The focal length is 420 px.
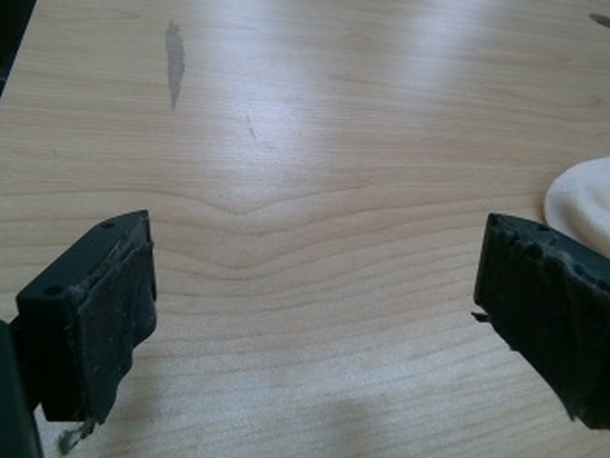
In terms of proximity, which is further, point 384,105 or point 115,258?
point 384,105

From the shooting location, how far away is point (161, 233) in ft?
0.458

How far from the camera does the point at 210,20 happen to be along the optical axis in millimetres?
254

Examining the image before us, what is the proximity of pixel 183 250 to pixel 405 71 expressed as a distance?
20.3cm

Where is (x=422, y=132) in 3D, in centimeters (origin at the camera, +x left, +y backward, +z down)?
(-6.2, -22.6, -5.1)

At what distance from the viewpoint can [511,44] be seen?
0.356 meters

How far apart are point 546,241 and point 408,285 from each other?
0.073 m

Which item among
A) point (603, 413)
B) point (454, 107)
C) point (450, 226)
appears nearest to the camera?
point (603, 413)

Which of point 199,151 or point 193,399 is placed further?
point 199,151

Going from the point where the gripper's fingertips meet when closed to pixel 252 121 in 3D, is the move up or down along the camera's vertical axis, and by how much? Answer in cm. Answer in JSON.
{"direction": "up", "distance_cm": 5.9}

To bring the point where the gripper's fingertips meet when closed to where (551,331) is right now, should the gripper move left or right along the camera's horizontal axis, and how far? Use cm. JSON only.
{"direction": "right", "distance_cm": 4.4}

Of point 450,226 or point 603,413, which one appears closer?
point 603,413

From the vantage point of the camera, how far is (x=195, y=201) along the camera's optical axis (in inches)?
6.04

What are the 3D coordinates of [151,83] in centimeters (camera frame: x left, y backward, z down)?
(7.5, -19.6, -7.1)

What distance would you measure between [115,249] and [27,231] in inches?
2.93

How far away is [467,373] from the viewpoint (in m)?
0.136

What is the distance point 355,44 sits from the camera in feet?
0.920

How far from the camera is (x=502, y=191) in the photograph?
209 millimetres

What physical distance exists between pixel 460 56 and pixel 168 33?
0.686ft

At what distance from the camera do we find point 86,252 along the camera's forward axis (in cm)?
7.3

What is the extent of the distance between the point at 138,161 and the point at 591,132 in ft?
0.916

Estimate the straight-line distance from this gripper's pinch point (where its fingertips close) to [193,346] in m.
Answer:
0.043

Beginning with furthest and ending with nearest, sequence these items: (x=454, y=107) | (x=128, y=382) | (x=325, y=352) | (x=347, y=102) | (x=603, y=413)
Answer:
(x=454, y=107), (x=347, y=102), (x=325, y=352), (x=128, y=382), (x=603, y=413)

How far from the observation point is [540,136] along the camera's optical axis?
257mm

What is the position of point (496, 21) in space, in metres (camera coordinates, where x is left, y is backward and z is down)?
(-0.174, -0.389, -0.189)

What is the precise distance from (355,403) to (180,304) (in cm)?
5.9

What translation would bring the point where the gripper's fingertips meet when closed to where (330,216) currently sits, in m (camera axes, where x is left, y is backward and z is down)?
(-0.009, -0.053, -0.012)
